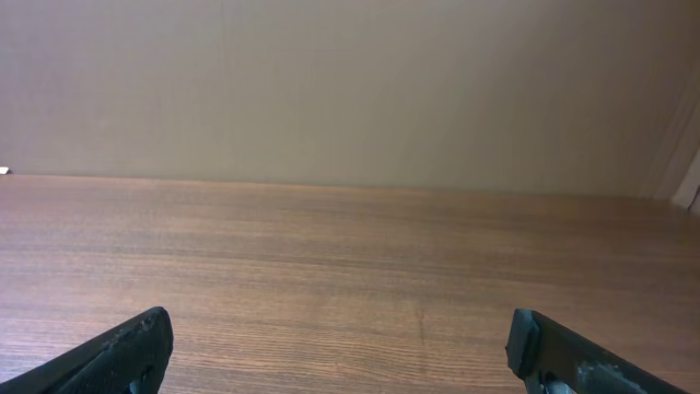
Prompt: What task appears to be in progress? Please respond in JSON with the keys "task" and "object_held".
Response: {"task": "no specific task is evident; the open gripper is facing a clear surface", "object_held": null}

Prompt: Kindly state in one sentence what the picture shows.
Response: The picture shows an open, dark two-fingered gripper in front of a largely empty brown wood-grain surface, with a plain pale wall in the background.

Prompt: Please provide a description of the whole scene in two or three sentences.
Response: A brown surface with a wood-grain appearance fills the lower part of the view, with a plain, pale greyish-beige wall behind it. Two dark gripper fingers extend into the view from the lower left and lower right corners. The surface between them is clear, and only small parts of whitish items are visible at the left and right edges.

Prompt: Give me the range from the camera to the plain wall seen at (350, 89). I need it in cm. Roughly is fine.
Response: 57 centimeters

